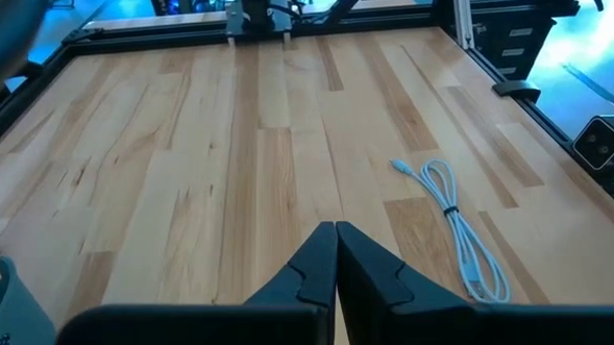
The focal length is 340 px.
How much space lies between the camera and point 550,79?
2105mm

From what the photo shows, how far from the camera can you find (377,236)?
31.8 cm

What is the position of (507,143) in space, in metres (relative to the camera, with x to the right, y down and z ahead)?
(0.242, -0.035, 0.407)

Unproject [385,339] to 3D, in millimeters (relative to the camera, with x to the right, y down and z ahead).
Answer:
(14, 30, 59)

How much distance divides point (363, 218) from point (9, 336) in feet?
0.91

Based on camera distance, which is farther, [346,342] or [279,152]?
[279,152]

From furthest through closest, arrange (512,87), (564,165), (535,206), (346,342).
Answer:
(512,87)
(564,165)
(535,206)
(346,342)

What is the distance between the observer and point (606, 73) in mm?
2121

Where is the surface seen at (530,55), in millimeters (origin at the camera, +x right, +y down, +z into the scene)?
(472, -247, 716)

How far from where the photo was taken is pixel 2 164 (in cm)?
41.9

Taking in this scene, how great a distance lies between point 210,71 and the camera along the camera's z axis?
578 mm

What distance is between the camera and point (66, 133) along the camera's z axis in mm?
462

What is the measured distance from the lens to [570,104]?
189.9 cm

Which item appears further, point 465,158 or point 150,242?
point 465,158

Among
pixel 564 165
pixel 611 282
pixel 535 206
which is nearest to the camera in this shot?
pixel 611 282

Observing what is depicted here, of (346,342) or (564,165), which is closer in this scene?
(346,342)

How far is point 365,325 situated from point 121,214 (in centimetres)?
34.9

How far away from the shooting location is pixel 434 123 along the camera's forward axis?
443 millimetres

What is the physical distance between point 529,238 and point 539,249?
0.044ft

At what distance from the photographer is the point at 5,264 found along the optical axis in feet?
0.72

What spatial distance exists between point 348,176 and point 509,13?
1.802 ft

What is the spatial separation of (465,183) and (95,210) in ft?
1.30

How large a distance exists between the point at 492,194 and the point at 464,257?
0.09 m
